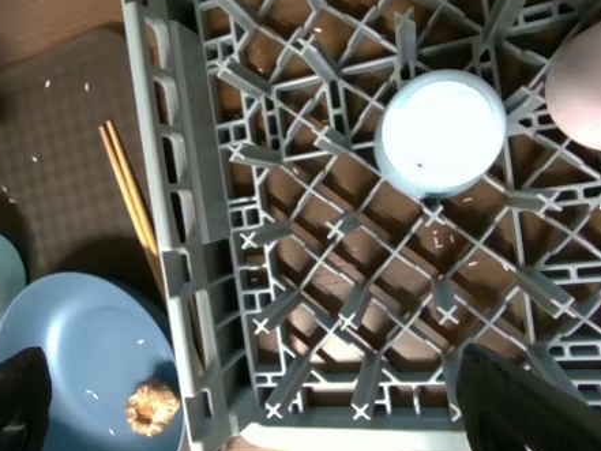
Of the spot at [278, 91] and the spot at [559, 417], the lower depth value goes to the spot at [559, 417].
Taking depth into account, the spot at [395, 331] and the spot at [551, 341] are 3.8 in apart.
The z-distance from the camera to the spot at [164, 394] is 14.6 in.
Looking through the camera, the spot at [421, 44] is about 12.3 in away.
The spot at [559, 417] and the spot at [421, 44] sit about 11.3 in from each other.
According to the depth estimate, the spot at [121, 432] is 15.9 in from the camera.
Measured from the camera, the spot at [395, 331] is 13.0 in away.
